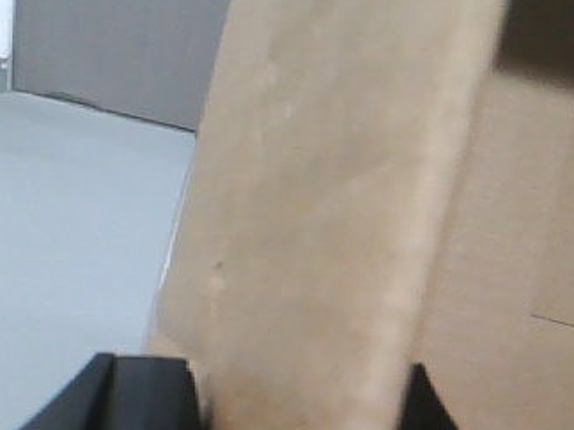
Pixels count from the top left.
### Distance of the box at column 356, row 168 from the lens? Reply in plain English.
The depth is 9.9 cm.

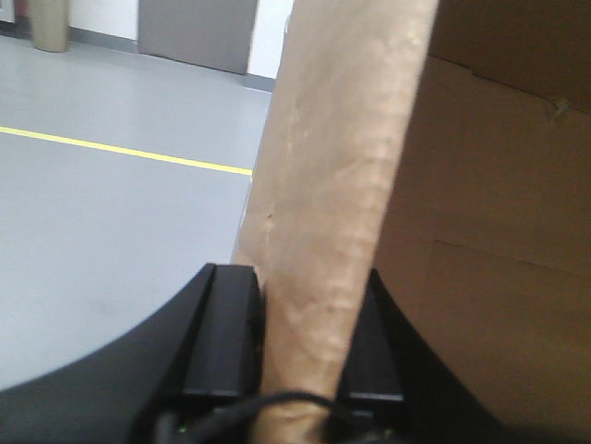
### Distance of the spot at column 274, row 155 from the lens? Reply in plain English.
The depth is 17.1 cm.

